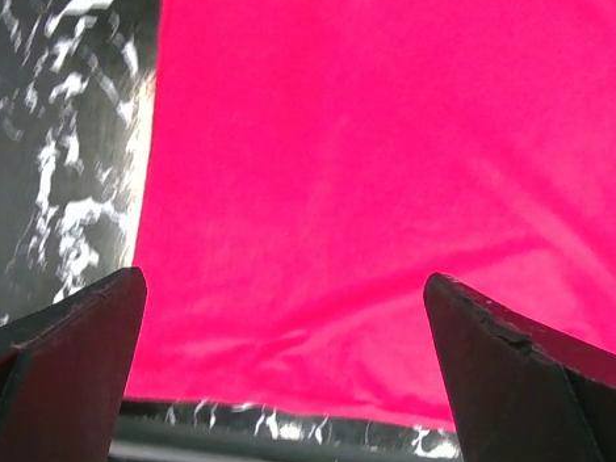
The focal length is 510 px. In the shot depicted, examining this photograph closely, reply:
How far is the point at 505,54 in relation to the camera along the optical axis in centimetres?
30.7

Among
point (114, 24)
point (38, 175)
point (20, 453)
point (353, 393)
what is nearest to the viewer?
point (20, 453)

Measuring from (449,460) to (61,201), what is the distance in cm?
34.2

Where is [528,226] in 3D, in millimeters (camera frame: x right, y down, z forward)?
(146, -3, 343)

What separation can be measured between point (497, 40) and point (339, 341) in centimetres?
21.9

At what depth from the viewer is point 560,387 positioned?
7.9 cm

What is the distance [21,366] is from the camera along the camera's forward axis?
81mm

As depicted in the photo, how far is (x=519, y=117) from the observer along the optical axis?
320 millimetres

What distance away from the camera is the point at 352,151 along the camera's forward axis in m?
0.320

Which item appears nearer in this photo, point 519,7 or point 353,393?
point 519,7

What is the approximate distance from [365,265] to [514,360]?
248 mm

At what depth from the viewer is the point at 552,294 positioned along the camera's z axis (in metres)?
0.360

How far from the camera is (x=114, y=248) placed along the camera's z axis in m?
0.331

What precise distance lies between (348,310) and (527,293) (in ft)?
0.409

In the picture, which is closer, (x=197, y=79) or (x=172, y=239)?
(x=197, y=79)

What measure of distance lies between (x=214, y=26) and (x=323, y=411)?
27.0 cm

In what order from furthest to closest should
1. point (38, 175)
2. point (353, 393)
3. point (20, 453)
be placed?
1. point (353, 393)
2. point (38, 175)
3. point (20, 453)

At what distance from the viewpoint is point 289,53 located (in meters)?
0.299

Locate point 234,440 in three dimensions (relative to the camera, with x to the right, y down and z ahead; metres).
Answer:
(-0.055, 0.157, 0.386)

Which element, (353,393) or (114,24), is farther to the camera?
(353,393)

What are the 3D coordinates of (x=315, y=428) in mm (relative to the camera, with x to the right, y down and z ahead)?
(6, 148, 386)

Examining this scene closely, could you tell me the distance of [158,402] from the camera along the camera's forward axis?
0.370 meters

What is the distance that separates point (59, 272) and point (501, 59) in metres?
0.311
